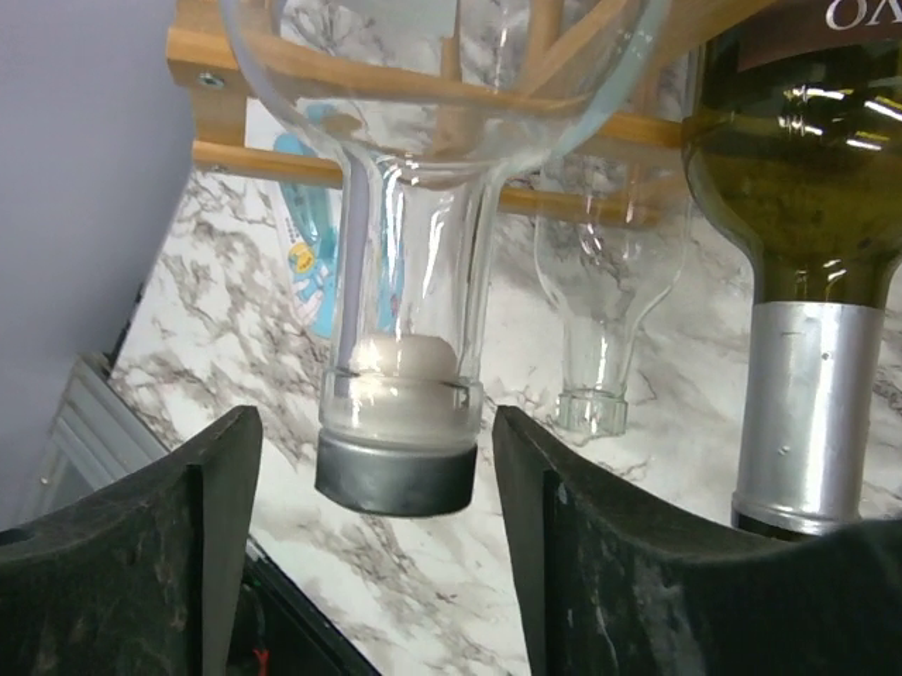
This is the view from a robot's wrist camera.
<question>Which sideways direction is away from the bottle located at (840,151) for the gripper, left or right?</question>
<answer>Left</answer>
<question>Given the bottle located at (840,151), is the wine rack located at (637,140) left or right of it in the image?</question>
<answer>Left</answer>
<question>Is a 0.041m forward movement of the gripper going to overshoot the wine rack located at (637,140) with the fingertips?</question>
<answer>Nope</answer>
